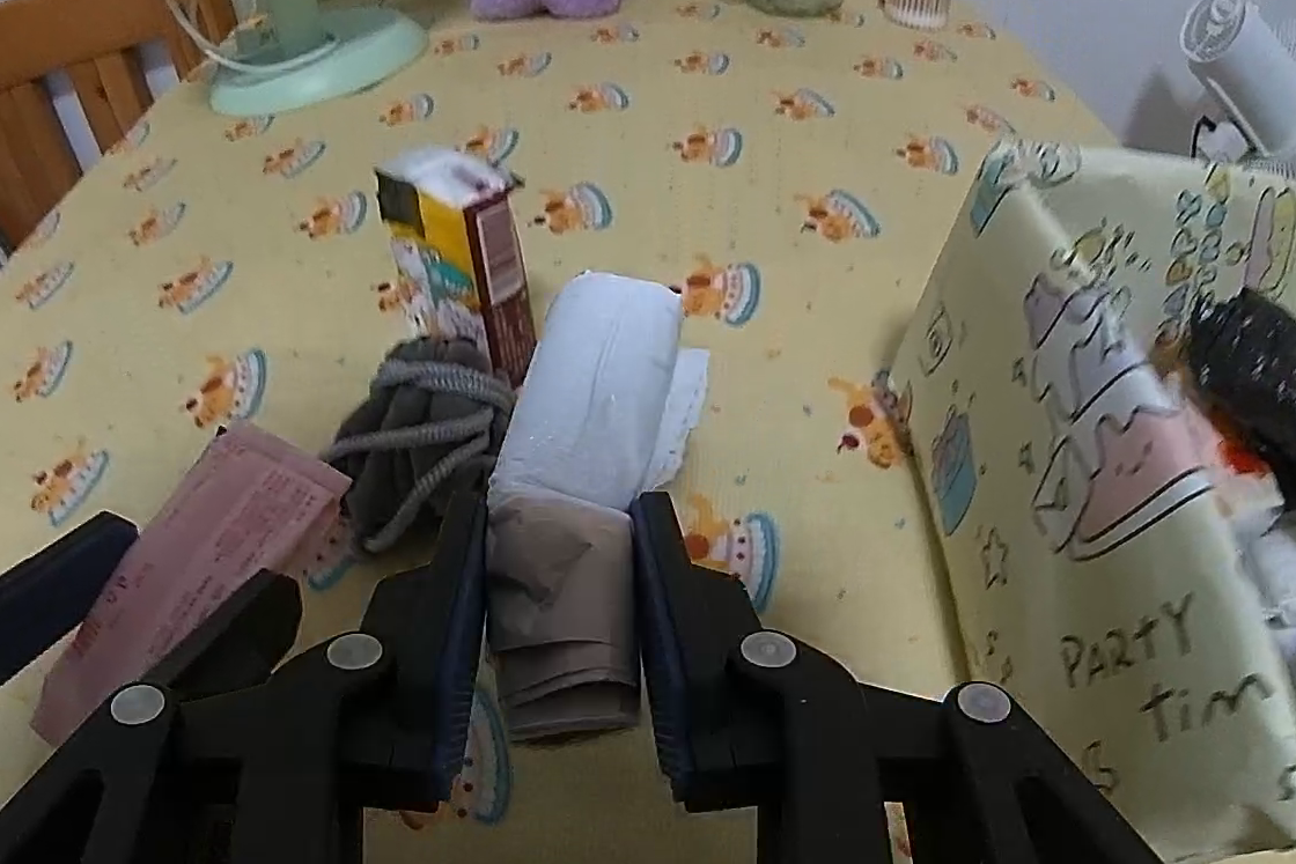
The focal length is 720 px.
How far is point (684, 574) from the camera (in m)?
0.09
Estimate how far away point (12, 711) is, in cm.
15.2
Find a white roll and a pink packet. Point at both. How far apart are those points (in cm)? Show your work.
White roll: pixel (591, 407), depth ~ 12.5 cm
Pink packet: pixel (257, 501), depth ~ 14.0 cm
Offset in the image plane ~ 7.3 cm
Depth offset = 14.0 - 12.5 = 1.5 cm
Straight-line distance = sqrt(offset in the image plane**2 + depth offset**2) = sqrt(7.3**2 + 1.5**2) = 7.5 cm
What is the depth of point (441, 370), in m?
0.19
